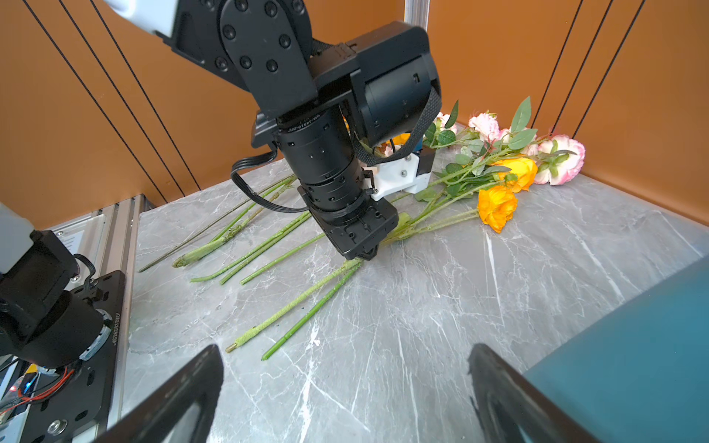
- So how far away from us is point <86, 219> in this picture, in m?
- I'd estimate 0.492 m.
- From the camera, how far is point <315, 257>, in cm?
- The depth is 36.5 cm.
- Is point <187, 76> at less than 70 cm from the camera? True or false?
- true
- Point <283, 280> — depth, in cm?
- Maybe 34.3 cm.
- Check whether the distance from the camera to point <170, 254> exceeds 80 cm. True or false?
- false
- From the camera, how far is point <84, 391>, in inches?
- The camera is 10.3 in from point <84, 391>.
